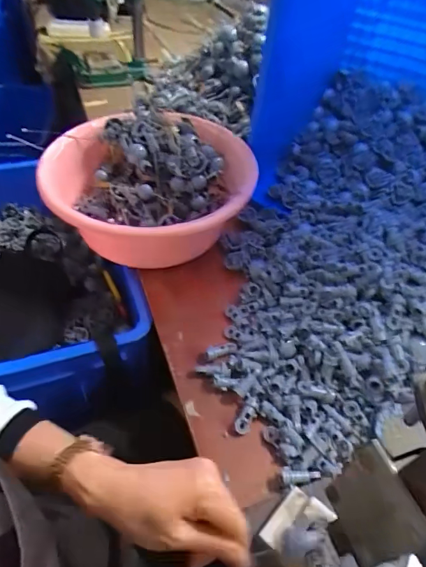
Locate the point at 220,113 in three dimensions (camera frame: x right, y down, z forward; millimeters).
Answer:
(18, -401, 965)

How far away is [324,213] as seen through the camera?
2.289 ft

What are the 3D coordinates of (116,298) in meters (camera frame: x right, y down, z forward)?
(-0.178, 0.028, 0.742)

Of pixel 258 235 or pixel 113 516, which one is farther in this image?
pixel 258 235

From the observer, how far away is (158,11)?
1.903 m

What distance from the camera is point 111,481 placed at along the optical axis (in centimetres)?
30.8

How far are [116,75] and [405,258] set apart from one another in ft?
3.478

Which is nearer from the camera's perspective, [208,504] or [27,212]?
[208,504]

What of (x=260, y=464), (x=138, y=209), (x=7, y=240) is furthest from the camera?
(x=7, y=240)

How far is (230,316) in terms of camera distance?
585 mm

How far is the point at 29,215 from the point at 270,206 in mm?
561

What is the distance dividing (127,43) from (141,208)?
1.232 metres

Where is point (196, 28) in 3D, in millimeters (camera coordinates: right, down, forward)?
(-76, -1174, 1887)

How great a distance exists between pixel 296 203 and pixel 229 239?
5.27 inches

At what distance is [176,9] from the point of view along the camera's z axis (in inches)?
73.68

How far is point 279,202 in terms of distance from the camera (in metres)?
0.760

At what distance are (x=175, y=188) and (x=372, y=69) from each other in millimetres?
537

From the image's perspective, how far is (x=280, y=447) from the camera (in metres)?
0.451

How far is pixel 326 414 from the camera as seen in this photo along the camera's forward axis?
482 mm

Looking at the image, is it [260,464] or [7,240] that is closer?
[260,464]

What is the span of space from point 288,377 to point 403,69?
2.466 ft

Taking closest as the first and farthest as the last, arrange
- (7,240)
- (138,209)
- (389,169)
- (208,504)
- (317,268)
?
(208,504), (317,268), (138,209), (389,169), (7,240)

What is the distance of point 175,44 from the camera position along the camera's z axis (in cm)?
188.1
